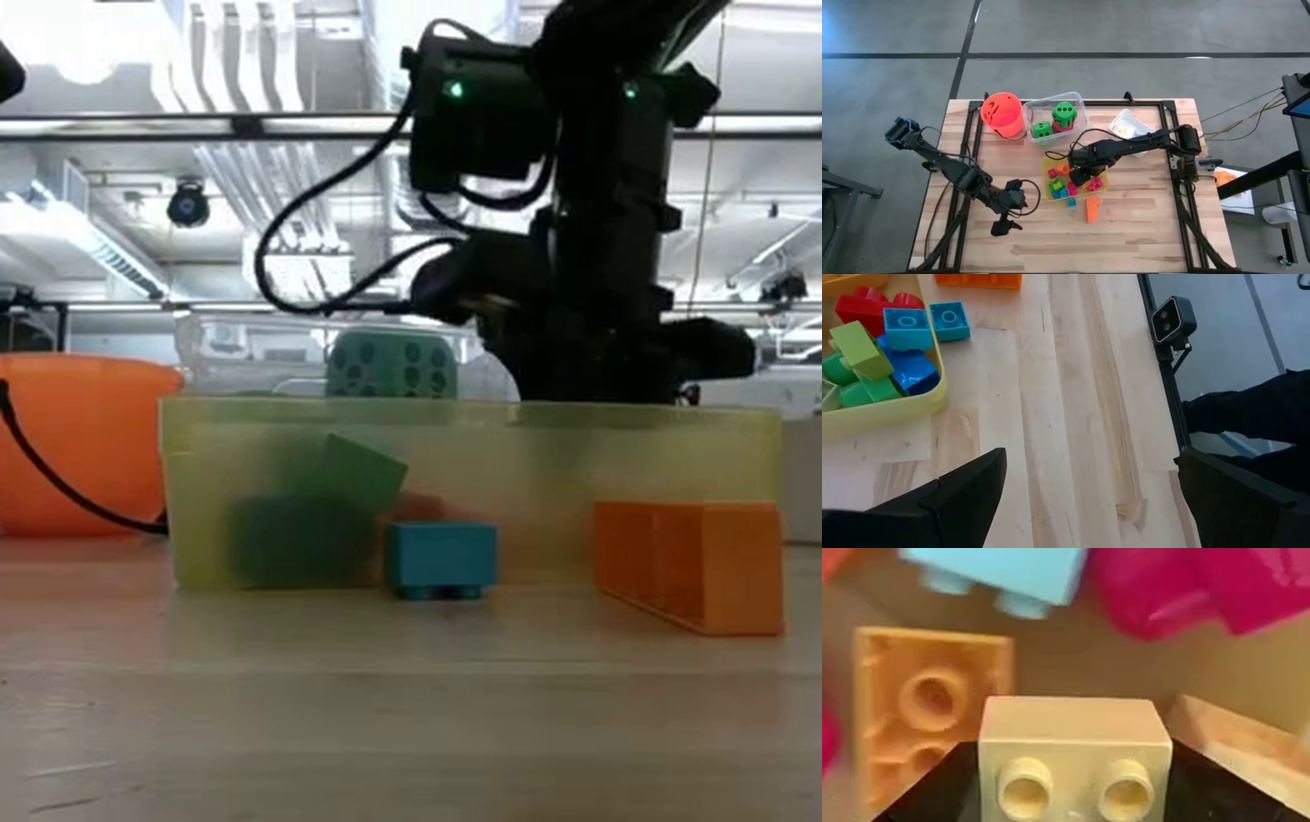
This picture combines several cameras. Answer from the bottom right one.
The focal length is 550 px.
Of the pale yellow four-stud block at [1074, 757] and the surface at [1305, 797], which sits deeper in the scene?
It would be the surface at [1305, 797].
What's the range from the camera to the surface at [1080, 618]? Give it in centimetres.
Roughly 13.7cm from the viewpoint.
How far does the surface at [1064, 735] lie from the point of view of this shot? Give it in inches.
Its depth is about 3.6in.
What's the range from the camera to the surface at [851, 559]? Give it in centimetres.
13.4cm.
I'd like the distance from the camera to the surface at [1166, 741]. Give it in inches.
3.6in, roughly.
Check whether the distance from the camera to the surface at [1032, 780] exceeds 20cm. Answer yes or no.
no
